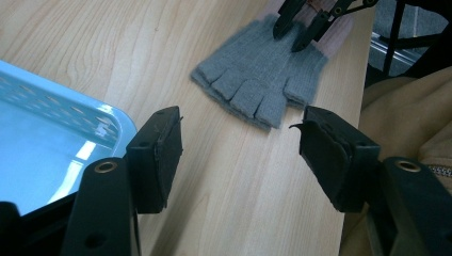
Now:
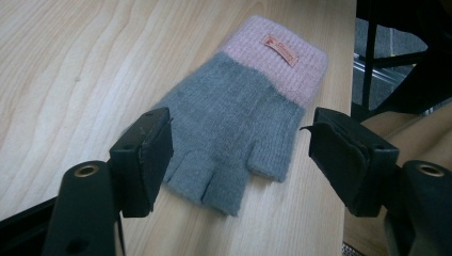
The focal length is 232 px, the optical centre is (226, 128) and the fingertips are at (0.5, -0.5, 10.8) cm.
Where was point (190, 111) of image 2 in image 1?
[247, 52]
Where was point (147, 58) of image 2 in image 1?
[206, 15]
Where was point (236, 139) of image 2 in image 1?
[279, 73]
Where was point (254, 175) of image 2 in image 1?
[288, 103]
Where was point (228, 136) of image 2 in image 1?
[275, 70]
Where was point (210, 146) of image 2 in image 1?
[261, 77]
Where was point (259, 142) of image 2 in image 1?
[293, 77]
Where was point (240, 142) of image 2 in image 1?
[281, 76]
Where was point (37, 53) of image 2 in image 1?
[126, 8]
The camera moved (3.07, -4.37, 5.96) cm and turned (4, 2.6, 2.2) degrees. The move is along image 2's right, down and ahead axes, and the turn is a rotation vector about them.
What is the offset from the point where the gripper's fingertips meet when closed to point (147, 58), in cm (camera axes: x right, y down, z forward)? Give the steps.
In image 1: (206, 15)
Lens distortion: small
Corrected for the turn = (206, 15) rotated by (-4, -2.6, -2.2) degrees = (192, 35)
Disparity in x = 192 - 147 = 45 px
Pixels from centre = 192 - 226 = -34 px
Depth = (focal length * move right - pixels from centre * move ahead) / disparity = (232 * 3.07 - (-34) * 5.96) / 45 = (712.24 - (-202.64)) / 45 = 914.88 / 45 = 20.3 cm
Right of the camera = (x - centre x) * depth / focal length = (147 - 226) * 20.3 / 232 = -6.9 cm
Down from the camera = (y - centre y) * depth / focal length = (58 - 128) * 20.3 / 232 = -6.1 cm
Offset = (right, down, depth) - fingertips = (-6.9, -6.1, 20.3) - (0.5, -0.5, 10.8) = (-7.4, -5.6, 9.5) cm
Between the fingers? no
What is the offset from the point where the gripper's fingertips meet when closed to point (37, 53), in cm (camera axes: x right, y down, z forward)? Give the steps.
In image 1: (126, 8)
Lens distortion: small
Corrected for the turn = (126, 8) rotated by (-4, -2.6, -2.2) degrees = (113, 30)
Disparity in x = 113 - 37 = 76 px
Pixels from centre = 113 - 226 = -113 px
Depth = (focal length * move right - pixels from centre * move ahead) / disparity = (232 * 3.07 - (-113) * 5.96) / 76 = (712.24 - (-673.48)) / 76 = 1385.72 / 76 = 18.2 cm
Right of the camera = (x - centre x) * depth / focal length = (37 - 226) * 18.2 / 232 = -14.8 cm
Down from the camera = (y - centre y) * depth / focal length = (53 - 128) * 18.2 / 232 = -5.9 cm
Offset = (right, down, depth) - fingertips = (-14.8, -5.9, 18.2) - (0.5, -0.5, 10.8) = (-15.3, -5.4, 7.4) cm
Between the fingers? no
